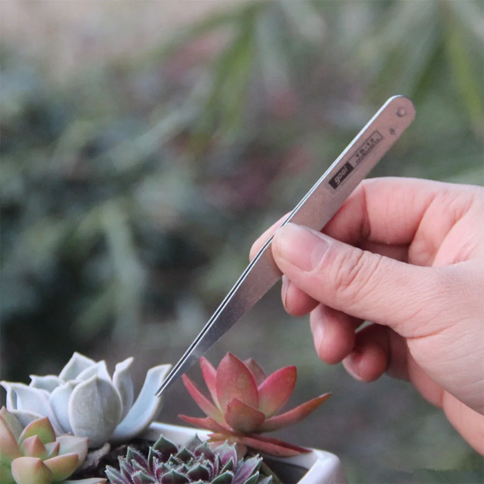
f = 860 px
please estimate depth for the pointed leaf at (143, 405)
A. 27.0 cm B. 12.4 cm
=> A
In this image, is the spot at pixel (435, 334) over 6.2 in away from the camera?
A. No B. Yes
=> B
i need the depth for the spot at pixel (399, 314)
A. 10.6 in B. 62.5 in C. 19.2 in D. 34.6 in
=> A
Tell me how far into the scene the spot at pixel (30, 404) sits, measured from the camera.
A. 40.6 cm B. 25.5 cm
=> B
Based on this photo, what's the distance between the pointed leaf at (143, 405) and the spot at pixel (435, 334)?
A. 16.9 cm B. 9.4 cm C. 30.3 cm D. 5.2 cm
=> B
